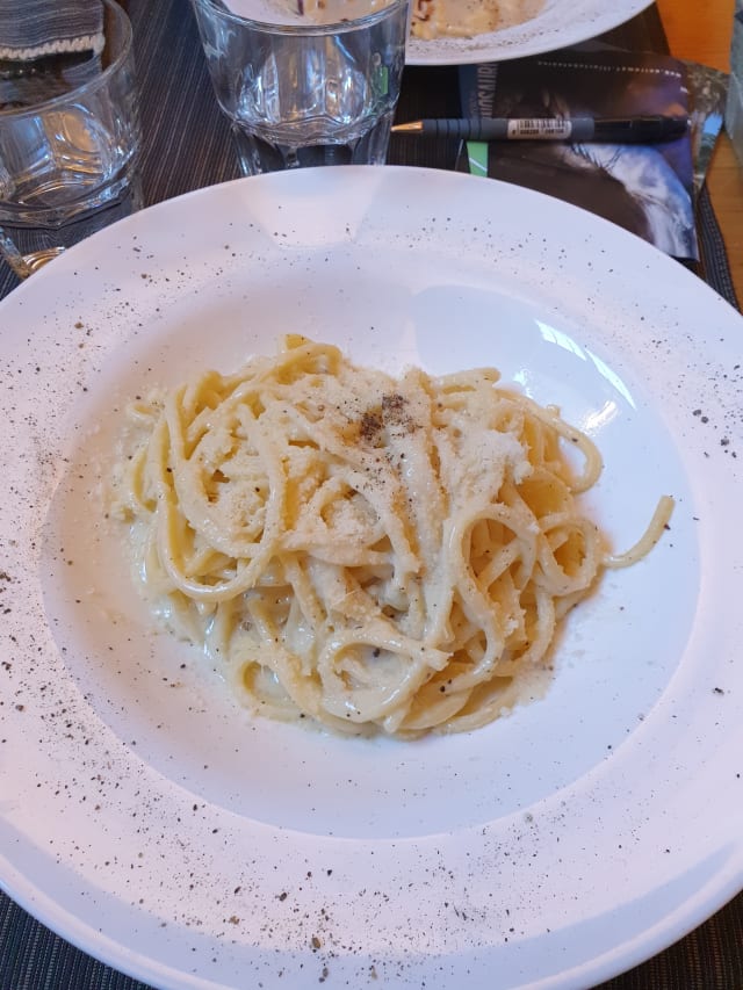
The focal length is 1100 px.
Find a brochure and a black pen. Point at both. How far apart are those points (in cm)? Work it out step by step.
Brochure: pixel (592, 167), depth ≈ 52.2 cm
Black pen: pixel (553, 128), depth ≈ 52.7 cm
Gap in the image plane ≈ 2.7 cm
Depth gap = 52.7 − 52.2 = 0.5 cm
Total distance = √(gap in the image plane² + depth gap²) = √(2.7² + 0.5²) = 2.7 cm
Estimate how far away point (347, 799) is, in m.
0.356
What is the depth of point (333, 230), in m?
0.460
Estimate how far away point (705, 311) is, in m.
0.422
